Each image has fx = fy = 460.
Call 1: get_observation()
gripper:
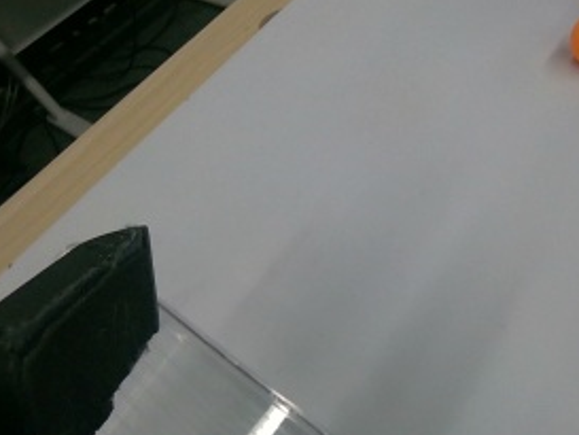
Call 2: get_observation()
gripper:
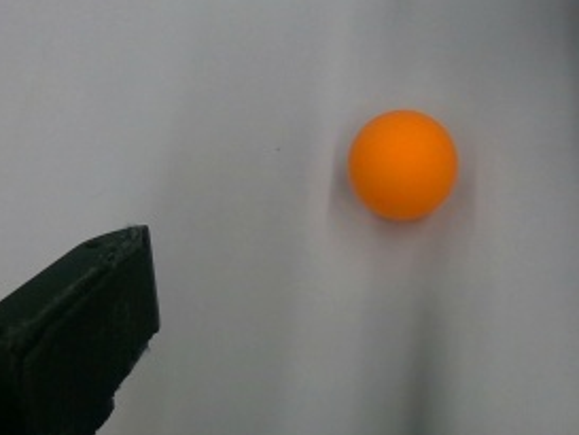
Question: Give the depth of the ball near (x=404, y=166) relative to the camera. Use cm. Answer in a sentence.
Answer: The ball near (x=404, y=166) sits 15.3 cm from the camera.

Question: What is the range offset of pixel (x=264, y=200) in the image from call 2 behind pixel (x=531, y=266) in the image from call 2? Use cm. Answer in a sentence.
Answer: The offset in depth of pixel (x=264, y=200) in the image from call 2 relative to pixel (x=531, y=266) in the image from call 2 is 3.7 cm.

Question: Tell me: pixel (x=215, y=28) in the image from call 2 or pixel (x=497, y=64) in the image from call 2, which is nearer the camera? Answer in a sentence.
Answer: Between pixel (x=215, y=28) in the image from call 2 and pixel (x=497, y=64) in the image from call 2, the one closer to the camera is pixel (x=497, y=64) in the image from call 2.

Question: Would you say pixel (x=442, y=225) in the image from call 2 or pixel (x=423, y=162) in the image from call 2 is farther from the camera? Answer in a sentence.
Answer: Given pixel (x=442, y=225) in the image from call 2 and pixel (x=423, y=162) in the image from call 2, the farther one from the lens is pixel (x=442, y=225) in the image from call 2.

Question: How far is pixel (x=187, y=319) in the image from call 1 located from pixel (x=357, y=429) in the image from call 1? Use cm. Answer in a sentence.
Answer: The distance from pixel (x=187, y=319) in the image from call 1 to pixel (x=357, y=429) in the image from call 1 is 13.2 cm.

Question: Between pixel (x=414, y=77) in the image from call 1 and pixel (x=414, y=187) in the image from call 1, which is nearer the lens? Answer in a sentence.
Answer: Comparing pixel (x=414, y=187) in the image from call 1 with pixel (x=414, y=77) in the image from call 1, the nearer to the camera is pixel (x=414, y=187) in the image from call 1.

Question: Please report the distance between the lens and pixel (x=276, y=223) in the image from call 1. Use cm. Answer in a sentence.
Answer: Pixel (x=276, y=223) in the image from call 1 has a depth from the camera of 33.8 cm.

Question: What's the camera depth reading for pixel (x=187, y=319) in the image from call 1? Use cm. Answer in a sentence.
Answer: Looking through the camera, pixel (x=187, y=319) in the image from call 1 is about 31.5 cm away.

